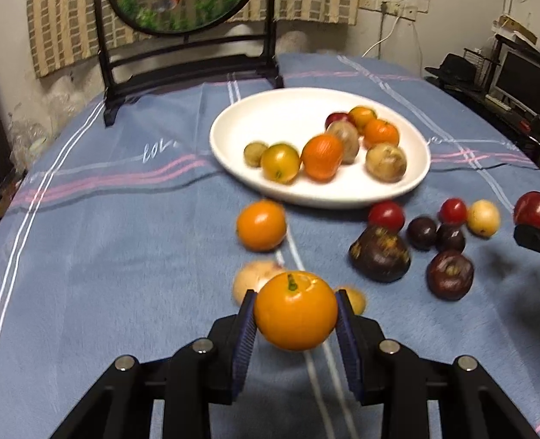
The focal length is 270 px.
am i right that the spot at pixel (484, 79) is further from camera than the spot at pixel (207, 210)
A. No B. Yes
B
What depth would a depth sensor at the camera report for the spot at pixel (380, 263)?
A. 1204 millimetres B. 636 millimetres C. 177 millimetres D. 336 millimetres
C
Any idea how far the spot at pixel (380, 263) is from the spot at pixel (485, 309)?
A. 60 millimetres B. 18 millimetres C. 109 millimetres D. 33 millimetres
C
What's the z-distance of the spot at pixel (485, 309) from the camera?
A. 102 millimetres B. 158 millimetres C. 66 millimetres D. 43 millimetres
B
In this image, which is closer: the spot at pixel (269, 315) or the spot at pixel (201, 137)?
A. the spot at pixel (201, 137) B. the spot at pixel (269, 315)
B
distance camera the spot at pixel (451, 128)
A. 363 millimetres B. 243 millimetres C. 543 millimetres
A
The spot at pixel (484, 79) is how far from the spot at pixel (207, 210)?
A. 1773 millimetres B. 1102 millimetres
A
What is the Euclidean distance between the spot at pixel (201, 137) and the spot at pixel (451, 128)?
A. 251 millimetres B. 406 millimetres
B
